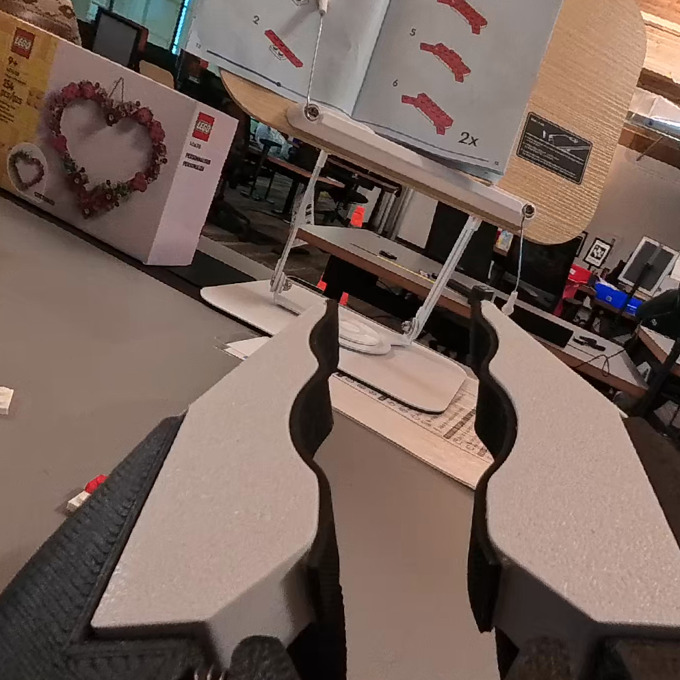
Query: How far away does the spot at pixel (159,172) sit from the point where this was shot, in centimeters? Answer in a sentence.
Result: The distance from the camera to the spot at pixel (159,172) is 47.4 cm.
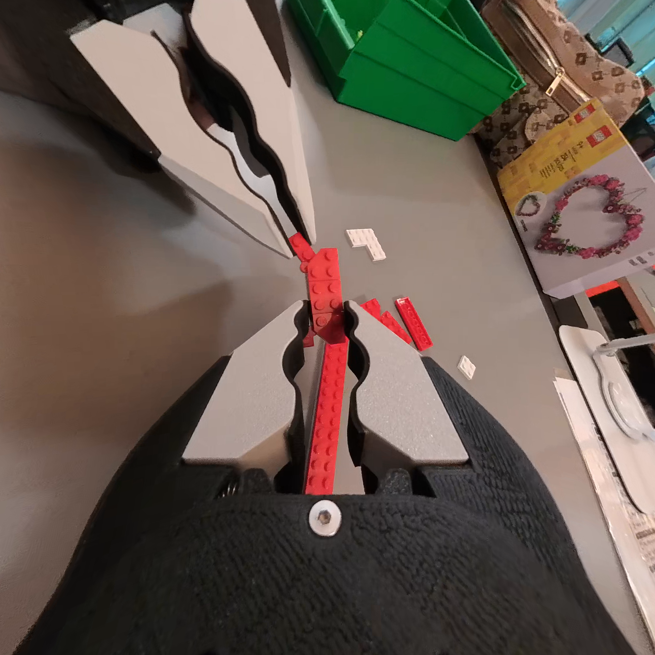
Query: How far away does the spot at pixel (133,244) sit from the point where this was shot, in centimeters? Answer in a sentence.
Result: The distance from the camera to the spot at pixel (133,244) is 15.4 cm.
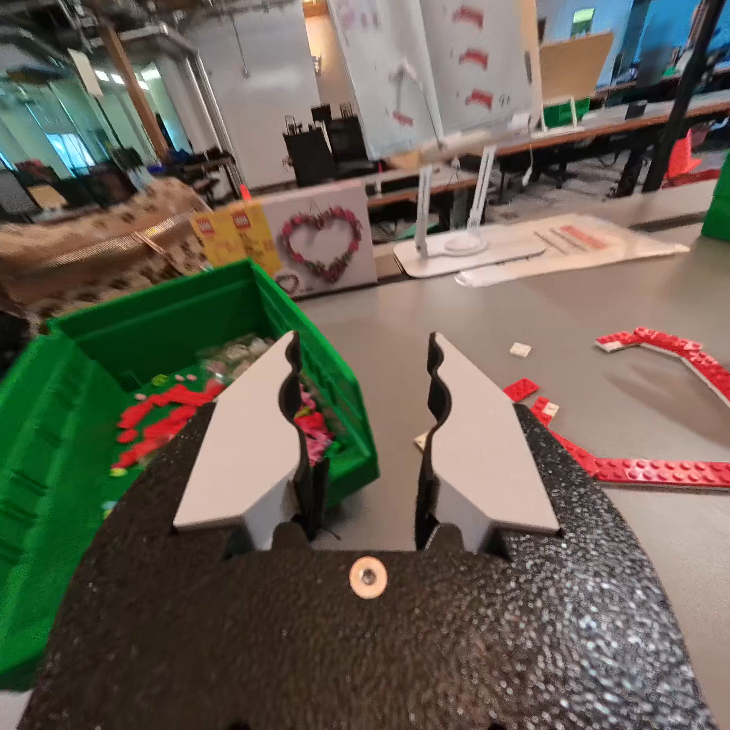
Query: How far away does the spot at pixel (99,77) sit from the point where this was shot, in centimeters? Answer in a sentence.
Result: The distance from the camera to the spot at pixel (99,77) is 484.5 cm.
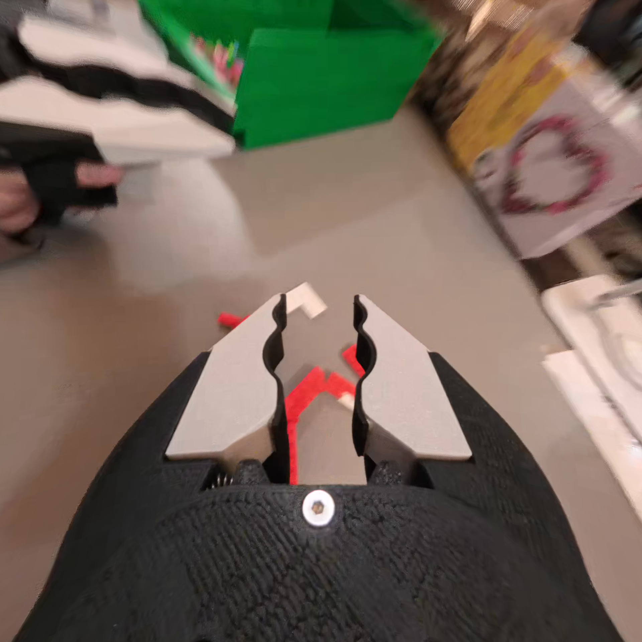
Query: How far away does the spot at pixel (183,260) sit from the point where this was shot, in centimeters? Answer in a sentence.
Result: The distance from the camera to the spot at pixel (183,260) is 23.4 cm.
